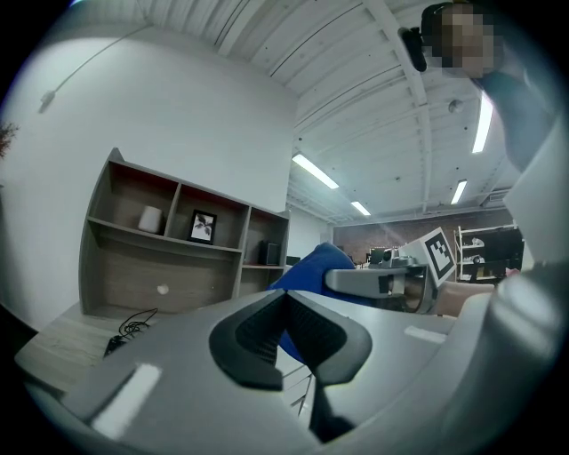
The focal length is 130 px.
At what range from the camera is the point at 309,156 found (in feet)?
8.037

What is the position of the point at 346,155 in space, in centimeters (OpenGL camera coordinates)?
(118.2, 134.5, -223.4)

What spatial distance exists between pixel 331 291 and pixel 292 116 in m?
1.608

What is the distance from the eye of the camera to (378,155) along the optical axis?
2031mm

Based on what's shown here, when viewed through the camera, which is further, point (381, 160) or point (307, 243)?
point (307, 243)

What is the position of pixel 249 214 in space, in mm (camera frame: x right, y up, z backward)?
(-160, 51, -605)

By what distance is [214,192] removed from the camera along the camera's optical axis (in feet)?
1.659

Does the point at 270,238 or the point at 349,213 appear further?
the point at 349,213

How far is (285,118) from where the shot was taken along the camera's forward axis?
3.637ft

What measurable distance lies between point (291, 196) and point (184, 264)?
3868mm

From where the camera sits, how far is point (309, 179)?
3.189 meters

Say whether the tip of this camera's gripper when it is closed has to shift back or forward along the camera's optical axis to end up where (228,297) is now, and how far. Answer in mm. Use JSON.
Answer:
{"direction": "forward", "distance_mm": 465}

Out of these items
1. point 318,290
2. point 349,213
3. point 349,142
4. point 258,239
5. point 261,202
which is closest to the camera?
point 318,290

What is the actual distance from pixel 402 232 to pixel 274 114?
5302 millimetres

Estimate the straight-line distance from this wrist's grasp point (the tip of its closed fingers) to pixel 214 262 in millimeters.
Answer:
614

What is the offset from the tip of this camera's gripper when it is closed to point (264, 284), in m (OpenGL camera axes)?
(-0.127, -0.309, -0.662)

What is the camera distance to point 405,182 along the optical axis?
2520mm

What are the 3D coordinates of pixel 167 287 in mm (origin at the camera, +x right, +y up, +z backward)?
(-509, -271, -444)

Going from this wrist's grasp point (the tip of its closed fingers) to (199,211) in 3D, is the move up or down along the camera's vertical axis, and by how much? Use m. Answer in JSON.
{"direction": "up", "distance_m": 0.118}

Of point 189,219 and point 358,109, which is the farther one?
point 358,109

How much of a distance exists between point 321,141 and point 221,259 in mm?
2363

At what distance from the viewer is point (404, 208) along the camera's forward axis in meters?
3.647

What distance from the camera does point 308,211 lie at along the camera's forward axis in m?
4.796

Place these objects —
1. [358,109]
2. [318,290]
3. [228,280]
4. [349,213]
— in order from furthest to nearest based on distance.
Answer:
[349,213] > [358,109] > [228,280] > [318,290]

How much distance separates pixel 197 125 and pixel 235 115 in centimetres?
29.4

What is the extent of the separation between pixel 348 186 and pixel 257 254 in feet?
10.812

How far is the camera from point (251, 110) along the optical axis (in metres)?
0.849
